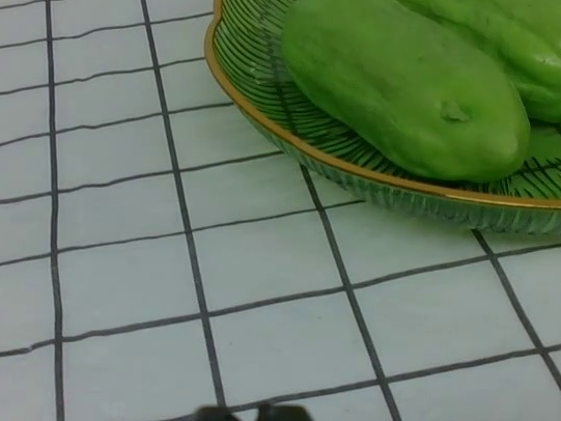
(1) Relative to the camera, is the spot at pixel x=485, y=396 farther off than the spot at pixel x=315, y=186? Return a boolean.
Solution: false
(2) I'm trying to figure out if the spot at pixel x=171, y=381 or the spot at pixel x=245, y=198 is closer to the camera. Which?
Solution: The spot at pixel x=171, y=381 is nearer.
(3) Estimate how far from the lens the spot at pixel x=243, y=161 is. Measure in meters.
Solution: About 0.363 m from the camera.
(4) Distance of the spot at pixel x=20, y=221 relative to the spot at pixel x=485, y=396 (meters)?
Solution: Just about 0.180 m.
(5) If you measured straight from the spot at pixel x=171, y=381 to the spot at pixel x=243, y=161 with a ruler, what would you get (meters)?
Solution: 0.110 m or so.
(6) How far away does the spot at pixel x=20, y=221 sit from the point where this was shot (meters)?
Solution: Roughly 0.346 m.
